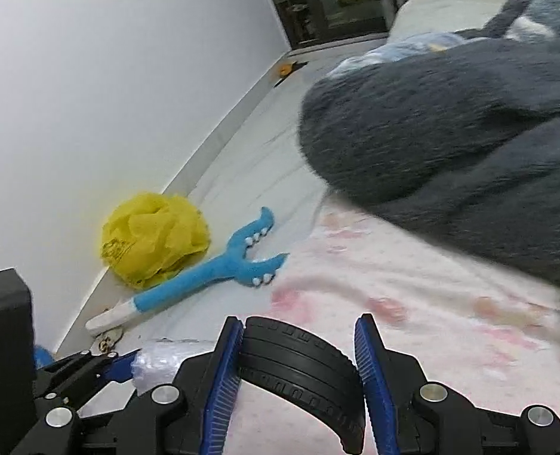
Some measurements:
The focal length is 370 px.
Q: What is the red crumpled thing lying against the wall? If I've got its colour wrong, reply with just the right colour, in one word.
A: Yellow
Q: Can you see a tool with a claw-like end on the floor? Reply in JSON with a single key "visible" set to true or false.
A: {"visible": true}
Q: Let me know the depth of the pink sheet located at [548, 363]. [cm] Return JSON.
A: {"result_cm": 16.0}
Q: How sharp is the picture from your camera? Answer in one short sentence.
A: The picture is somewhat soft, with little fine detail in the fabrics.
